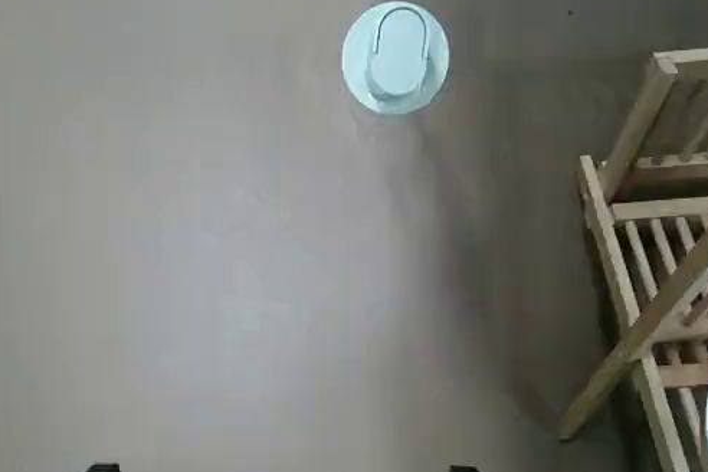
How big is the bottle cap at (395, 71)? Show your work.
Physical size ≈ 6.0 cm
Edge pixels: (395, 2), (395, 114)
Size in the image = 114 − 2 = 112 px
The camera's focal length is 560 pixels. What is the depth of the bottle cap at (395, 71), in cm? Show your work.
Depth = focal length × physical size ÷ size in the image = 560 × 6.0 ÷ 112 = 30.0 cm
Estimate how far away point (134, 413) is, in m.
0.626
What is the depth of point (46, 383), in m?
0.620
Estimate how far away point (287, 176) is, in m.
0.548
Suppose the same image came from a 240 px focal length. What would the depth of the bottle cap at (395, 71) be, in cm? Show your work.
Depth = focal length × physical size ÷ size in the image = 240 × 6.0 ÷ 112 = 12.9 cm
